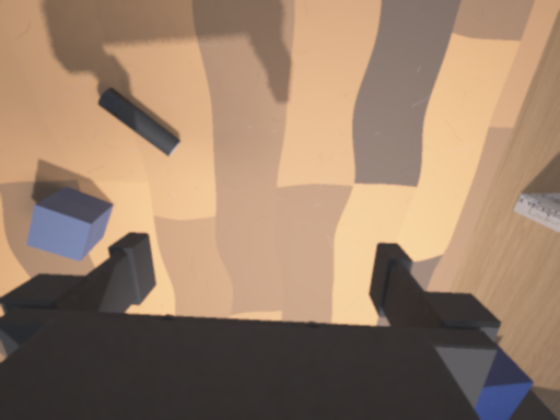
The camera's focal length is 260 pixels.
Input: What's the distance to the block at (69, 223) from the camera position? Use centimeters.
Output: 17 cm
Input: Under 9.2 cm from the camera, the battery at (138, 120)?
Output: no
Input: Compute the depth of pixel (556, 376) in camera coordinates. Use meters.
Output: 1.76 m
